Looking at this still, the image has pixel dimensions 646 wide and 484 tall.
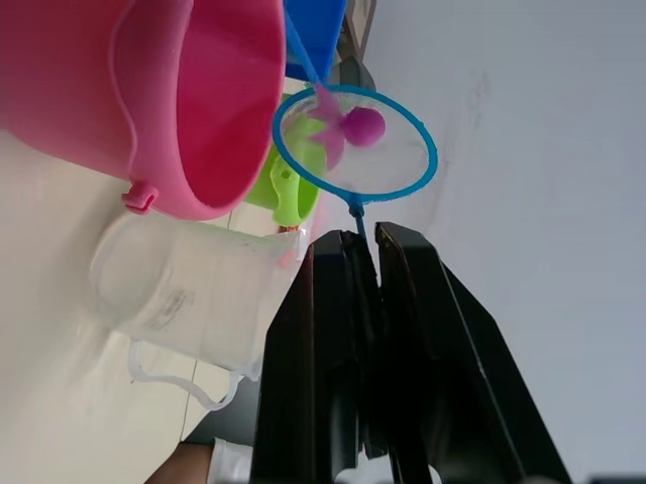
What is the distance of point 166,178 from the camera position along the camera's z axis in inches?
5.44

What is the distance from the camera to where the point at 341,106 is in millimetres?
186

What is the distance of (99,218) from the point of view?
0.247m

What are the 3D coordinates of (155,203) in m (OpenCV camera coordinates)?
(-0.064, -0.013, 0.150)

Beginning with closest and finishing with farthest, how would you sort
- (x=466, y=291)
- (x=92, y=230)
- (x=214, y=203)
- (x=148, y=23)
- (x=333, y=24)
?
(x=466, y=291) < (x=148, y=23) < (x=214, y=203) < (x=92, y=230) < (x=333, y=24)

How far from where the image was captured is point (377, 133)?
0.590ft

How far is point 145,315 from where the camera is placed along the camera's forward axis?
0.843 ft

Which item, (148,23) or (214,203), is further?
(214,203)

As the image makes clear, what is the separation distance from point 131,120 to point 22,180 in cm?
11.1

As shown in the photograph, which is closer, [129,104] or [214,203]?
[129,104]

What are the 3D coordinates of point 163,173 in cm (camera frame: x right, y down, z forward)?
(-5.5, -2.2, 13.6)

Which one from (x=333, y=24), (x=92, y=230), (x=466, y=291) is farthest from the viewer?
(x=333, y=24)

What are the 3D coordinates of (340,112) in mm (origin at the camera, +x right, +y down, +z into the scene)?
(8, -58, 183)

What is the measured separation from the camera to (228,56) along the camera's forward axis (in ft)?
0.633

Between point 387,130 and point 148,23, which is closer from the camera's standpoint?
point 148,23

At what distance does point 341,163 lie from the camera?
6.59 inches

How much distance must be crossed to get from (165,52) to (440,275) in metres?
0.096

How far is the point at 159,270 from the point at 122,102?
16.1cm

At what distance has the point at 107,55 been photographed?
0.110m

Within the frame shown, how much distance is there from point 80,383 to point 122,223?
0.393 feet

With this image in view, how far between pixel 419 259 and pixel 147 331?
0.240 metres

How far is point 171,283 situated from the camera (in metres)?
0.256

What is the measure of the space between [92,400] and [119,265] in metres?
0.116
